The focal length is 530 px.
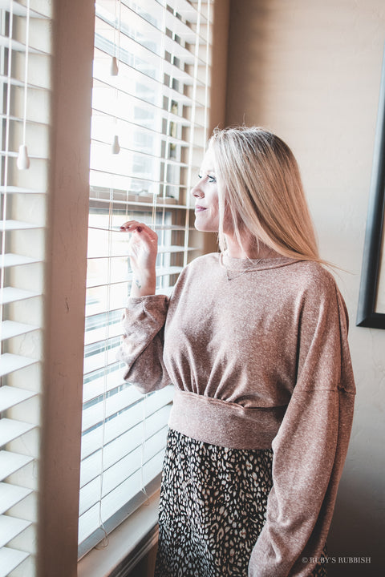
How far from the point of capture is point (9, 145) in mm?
928

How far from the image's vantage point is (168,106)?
1631 mm

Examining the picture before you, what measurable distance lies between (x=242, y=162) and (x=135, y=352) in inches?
19.6

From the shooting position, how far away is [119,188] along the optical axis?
1.37 metres

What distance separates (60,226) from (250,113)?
1117 mm

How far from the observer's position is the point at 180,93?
1.62 meters

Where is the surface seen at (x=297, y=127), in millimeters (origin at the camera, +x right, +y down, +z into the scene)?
(353, -545, 1776)

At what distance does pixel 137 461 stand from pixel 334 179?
3.57 ft

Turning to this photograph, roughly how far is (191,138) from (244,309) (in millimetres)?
738

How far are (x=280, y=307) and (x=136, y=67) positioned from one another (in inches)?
32.8

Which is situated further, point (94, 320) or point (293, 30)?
point (293, 30)

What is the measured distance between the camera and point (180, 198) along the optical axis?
5.80ft

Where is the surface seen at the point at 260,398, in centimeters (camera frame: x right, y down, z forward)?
(14, 24, 112)

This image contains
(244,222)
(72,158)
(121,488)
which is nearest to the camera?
(72,158)

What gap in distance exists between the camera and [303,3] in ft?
5.66

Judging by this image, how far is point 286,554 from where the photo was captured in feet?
3.36

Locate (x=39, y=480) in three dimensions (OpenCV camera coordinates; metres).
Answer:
(-0.28, 0.35, 0.97)

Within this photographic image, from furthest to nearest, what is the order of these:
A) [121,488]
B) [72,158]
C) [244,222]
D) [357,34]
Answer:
[357,34] → [121,488] → [244,222] → [72,158]

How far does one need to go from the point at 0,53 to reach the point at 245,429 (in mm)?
869

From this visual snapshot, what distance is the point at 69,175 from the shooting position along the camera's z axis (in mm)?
966

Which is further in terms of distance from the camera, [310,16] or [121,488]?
[310,16]

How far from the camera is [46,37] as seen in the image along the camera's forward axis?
0.89 meters

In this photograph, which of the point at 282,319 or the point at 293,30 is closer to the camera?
the point at 282,319
